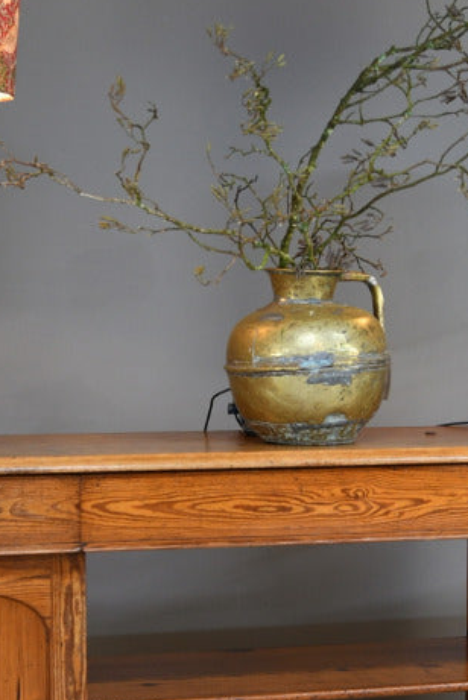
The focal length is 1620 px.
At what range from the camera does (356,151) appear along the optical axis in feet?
12.7

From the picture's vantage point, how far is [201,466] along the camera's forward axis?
9.09ft

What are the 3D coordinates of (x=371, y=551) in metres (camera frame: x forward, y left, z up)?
(3.98, -0.34, -0.50)

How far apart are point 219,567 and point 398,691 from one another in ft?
3.48

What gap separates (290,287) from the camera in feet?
9.85

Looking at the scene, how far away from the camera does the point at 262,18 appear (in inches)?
154

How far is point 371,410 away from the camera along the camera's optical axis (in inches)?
118

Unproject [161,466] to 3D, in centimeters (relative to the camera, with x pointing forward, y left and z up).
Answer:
(276, 12, -20)

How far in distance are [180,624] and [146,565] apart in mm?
166

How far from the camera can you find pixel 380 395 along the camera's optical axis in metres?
3.00

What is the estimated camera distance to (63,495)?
2734 millimetres

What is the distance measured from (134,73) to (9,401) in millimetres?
820

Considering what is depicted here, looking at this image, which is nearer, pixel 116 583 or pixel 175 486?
pixel 175 486

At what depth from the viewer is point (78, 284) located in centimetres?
384

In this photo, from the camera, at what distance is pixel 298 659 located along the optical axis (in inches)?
126

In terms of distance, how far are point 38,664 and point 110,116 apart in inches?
60.5

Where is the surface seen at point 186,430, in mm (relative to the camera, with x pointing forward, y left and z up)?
(3845, 113, -191)

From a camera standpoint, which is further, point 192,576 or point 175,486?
point 192,576

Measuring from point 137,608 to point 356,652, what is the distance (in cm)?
79

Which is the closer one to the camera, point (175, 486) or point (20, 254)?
point (175, 486)

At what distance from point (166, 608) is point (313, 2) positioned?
4.91 ft
